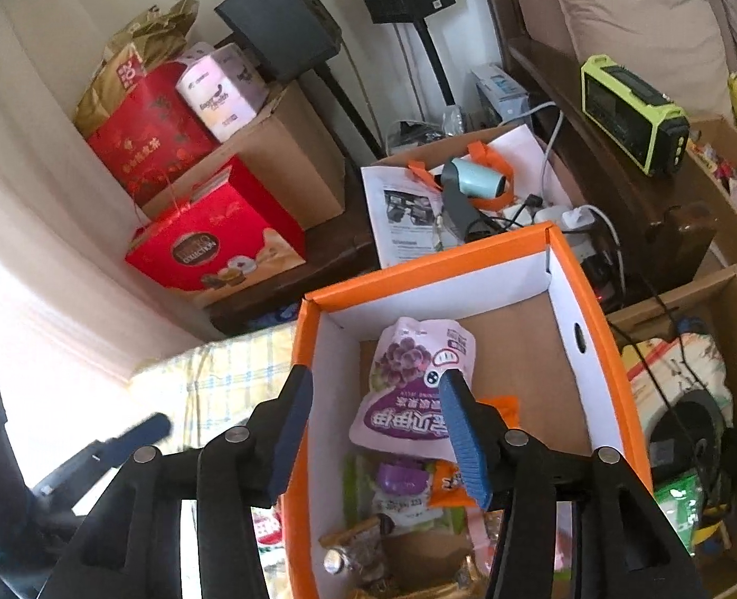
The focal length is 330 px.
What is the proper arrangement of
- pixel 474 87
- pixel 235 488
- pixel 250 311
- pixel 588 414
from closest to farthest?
pixel 235 488, pixel 588 414, pixel 250 311, pixel 474 87

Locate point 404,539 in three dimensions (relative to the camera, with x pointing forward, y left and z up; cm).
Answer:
(17.5, -2.3, -16.2)

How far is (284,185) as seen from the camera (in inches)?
22.41

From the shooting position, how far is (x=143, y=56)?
332mm

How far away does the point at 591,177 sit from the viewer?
1.204ft

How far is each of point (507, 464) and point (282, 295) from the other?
61.3cm

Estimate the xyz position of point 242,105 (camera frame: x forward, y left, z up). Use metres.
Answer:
(0.467, 0.225, 0.338)

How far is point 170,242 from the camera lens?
521 mm

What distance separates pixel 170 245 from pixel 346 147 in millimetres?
536

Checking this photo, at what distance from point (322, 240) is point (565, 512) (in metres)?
0.60

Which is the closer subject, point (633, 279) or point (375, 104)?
point (633, 279)

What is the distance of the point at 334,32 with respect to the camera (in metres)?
0.45

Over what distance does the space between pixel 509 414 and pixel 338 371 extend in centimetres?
12.4

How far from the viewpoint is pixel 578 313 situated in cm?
15.6

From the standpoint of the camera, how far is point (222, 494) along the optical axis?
2.19 inches

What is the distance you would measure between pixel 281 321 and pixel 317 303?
1.801ft

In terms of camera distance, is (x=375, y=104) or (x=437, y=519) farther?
(x=375, y=104)

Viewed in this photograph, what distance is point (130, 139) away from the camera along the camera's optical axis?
1.411 feet

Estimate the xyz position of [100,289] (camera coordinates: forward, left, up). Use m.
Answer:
(0.425, 0.469, 0.013)

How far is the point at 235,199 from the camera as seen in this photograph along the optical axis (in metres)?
0.48

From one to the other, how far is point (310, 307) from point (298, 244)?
42.7cm

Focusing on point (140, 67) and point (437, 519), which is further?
point (140, 67)

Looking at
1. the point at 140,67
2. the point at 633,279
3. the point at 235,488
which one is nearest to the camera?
the point at 235,488
